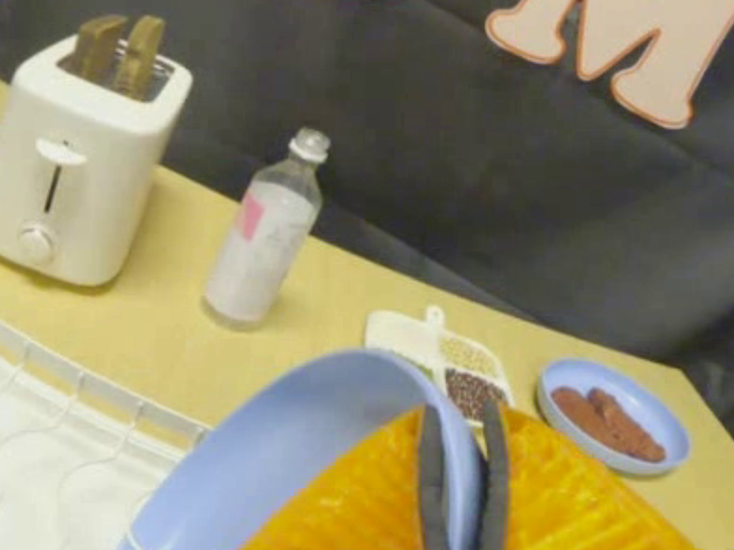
the camera and the point at <575, 543> less than 20 cm apart? True or false?
Answer: true
What's the depth to the point at <208, 361>? Roughly is fine.
Answer: I'd say 47 cm.
Does the point at <120, 337> appear closer to the camera than the point at <216, 105> in this picture? True or false?
Answer: true
what is distance of the point at <543, 15> to the camera
Roughly is fine.
Answer: 70 cm, roughly.
What is the distance between the camera and the point at <418, 343>? Roughly is fine.
Answer: 59 cm from the camera.
How far is the point at <409, 79> from where the picture was taken? Roughly is fine.
Answer: It's about 75 cm away.
